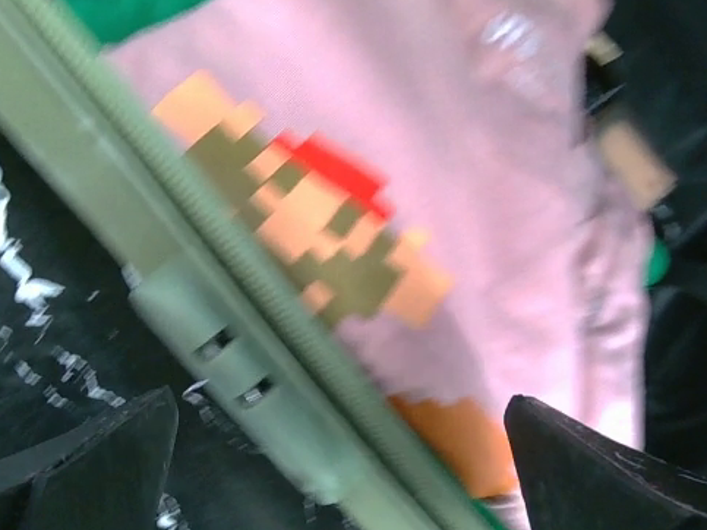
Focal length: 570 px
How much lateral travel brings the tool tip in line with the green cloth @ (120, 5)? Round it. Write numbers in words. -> left three inches
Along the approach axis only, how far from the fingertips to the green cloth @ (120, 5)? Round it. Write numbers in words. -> four inches
